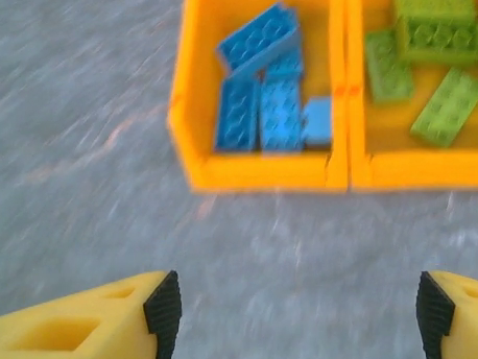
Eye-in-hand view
### Which side of the lime brick at (441, 119), right or left in the camera view, faces away from the blue lego at (272, 34)?
right

### A crop window starts centred on the image; to bring it closer to the lime brick at (441, 119), should it slide right or left?
right

### Suppose the gripper picks items starting from the bottom of the frame and working up. Which of the blue lego at (272, 34) or the blue brick at (240, 95) does it pick first?
the blue brick

### With y measured upward from the image's bottom edge, which of the blue lego at (272, 34) or the blue brick at (240, 95) comes first when sorting by y descending?
the blue lego

